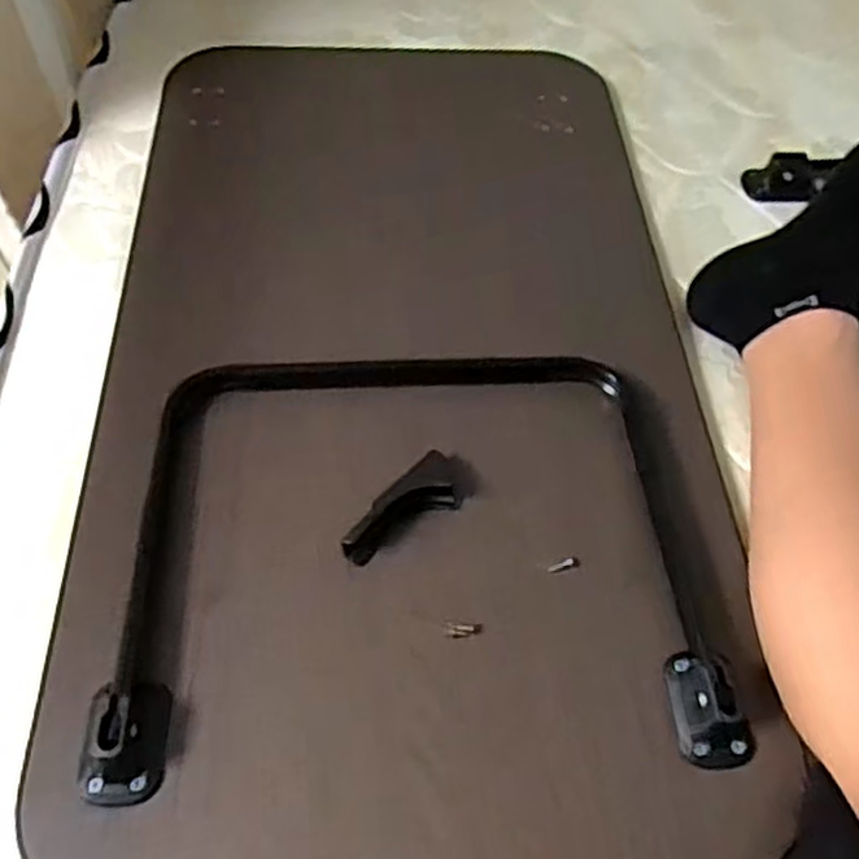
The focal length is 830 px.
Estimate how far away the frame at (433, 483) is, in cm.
47.1
